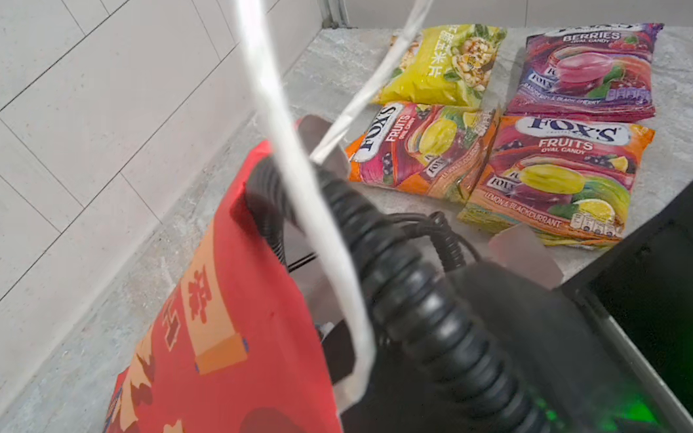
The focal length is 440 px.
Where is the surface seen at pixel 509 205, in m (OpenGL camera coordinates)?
(0.153, 0.006, -0.429)

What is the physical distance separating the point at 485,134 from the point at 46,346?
54.4 cm

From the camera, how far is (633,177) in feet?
1.373

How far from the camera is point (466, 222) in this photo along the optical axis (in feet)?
1.471

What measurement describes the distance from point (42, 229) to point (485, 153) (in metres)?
0.502

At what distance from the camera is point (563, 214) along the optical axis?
401mm

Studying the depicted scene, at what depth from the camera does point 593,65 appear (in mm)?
527

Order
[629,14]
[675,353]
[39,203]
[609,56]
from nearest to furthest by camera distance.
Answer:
1. [675,353]
2. [39,203]
3. [609,56]
4. [629,14]

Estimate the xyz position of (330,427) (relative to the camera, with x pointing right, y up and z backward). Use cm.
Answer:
(-0.3, -3.8, -7.9)

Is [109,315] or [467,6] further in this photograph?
[467,6]

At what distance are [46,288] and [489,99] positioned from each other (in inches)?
22.45

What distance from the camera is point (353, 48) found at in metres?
0.714

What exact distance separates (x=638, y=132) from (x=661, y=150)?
2.6 centimetres

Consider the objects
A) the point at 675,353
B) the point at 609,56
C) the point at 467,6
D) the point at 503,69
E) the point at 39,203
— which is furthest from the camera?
the point at 467,6

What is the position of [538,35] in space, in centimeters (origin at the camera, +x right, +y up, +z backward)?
(24.1, 20.8, -60.2)

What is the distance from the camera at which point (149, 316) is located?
0.455 meters

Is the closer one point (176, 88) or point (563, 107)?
point (563, 107)

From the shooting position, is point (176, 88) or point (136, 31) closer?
point (136, 31)

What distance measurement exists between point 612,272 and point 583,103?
41.8 cm

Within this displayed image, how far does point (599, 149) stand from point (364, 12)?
53.2 centimetres

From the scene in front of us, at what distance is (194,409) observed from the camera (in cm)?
12.3

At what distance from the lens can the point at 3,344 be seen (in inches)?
18.20

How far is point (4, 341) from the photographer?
46.3 cm
